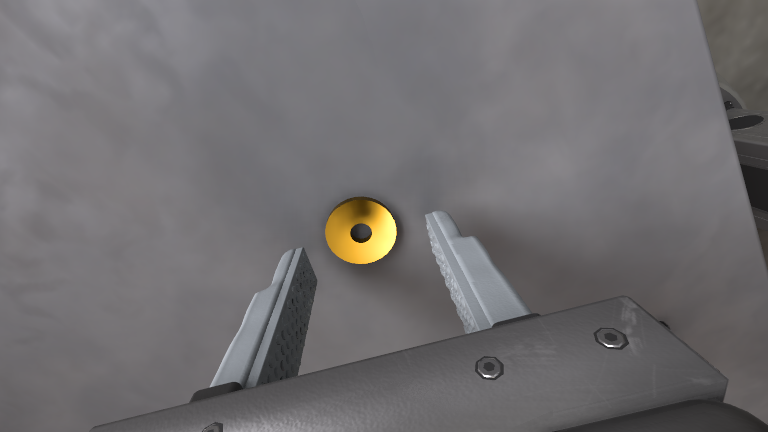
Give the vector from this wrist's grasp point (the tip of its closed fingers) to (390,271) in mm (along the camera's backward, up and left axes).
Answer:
(-28, -16, -10)

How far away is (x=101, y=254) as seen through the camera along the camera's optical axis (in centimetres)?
16.5

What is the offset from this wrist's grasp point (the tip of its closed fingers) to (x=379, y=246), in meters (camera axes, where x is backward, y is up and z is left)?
(-0.016, -0.001, -0.004)

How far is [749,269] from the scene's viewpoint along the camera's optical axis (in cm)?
19.6

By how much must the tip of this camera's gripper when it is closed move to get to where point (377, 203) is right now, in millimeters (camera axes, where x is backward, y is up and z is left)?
(-6, 21, -4)

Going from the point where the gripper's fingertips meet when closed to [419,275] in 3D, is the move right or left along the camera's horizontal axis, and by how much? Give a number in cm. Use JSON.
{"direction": "right", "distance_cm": 2.7}

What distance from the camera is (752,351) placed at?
0.224m

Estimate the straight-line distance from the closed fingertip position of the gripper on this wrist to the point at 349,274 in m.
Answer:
0.034

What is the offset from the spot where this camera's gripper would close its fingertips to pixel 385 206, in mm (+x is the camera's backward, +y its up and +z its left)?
(-11, 20, -8)

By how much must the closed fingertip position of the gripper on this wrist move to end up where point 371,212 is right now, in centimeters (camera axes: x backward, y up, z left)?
(-0.8, 1.7, -0.1)

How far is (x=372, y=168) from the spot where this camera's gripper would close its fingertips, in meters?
0.038

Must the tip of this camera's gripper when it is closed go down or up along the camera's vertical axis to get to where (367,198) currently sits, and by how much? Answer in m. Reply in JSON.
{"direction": "up", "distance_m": 0.024}

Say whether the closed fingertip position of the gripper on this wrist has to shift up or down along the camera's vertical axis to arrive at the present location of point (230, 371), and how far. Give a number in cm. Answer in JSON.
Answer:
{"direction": "down", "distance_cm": 2.7}

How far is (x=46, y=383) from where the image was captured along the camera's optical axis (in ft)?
0.640

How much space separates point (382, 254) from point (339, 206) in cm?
3.5

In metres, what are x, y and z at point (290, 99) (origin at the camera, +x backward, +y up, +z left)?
(-0.142, 0.051, 0.041)

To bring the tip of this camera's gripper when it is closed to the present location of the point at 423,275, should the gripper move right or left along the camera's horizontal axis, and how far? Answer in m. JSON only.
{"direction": "right", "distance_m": 0.029}

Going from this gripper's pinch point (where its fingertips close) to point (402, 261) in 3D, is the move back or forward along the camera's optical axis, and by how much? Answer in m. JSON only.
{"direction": "forward", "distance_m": 0.026}

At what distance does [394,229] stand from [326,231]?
0.034m

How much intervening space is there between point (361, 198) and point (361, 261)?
0.034 m
